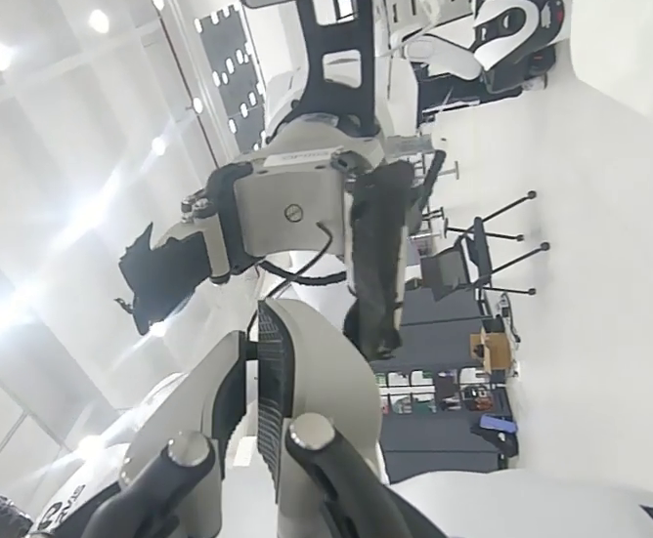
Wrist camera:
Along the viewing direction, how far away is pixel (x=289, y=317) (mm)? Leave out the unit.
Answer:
108
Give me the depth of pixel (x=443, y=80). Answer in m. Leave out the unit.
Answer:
3.216
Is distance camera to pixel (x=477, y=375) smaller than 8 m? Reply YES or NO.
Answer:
YES
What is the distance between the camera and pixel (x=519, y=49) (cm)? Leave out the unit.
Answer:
262.2
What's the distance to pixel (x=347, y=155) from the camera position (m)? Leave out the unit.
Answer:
0.189
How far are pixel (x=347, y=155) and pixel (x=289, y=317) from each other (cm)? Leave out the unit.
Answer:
10.0
